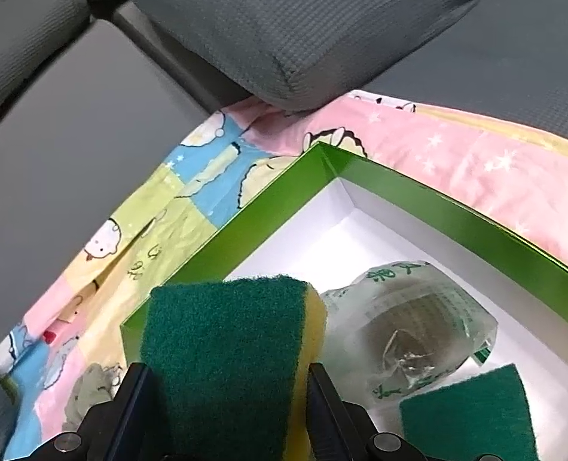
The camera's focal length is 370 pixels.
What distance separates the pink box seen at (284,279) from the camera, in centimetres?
Not in this picture
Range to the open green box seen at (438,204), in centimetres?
18.1 centimetres
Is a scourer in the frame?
Yes
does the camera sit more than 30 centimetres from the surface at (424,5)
Yes
